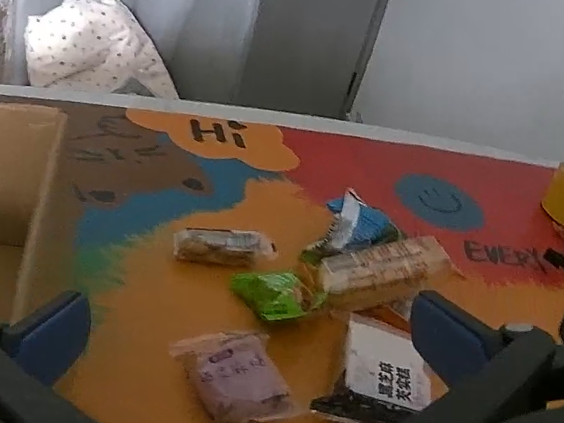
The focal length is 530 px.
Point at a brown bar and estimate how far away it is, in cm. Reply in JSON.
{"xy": [223, 245], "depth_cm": 33.3}
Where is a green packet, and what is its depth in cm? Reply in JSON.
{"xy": [272, 294], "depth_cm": 29.5}
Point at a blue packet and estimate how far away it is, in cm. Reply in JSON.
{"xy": [360, 222], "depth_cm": 34.9}
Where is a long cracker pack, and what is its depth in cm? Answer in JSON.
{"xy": [381, 269], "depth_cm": 31.9}
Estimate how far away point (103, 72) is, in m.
0.92
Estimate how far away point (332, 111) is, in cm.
220.4
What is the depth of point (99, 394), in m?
0.24
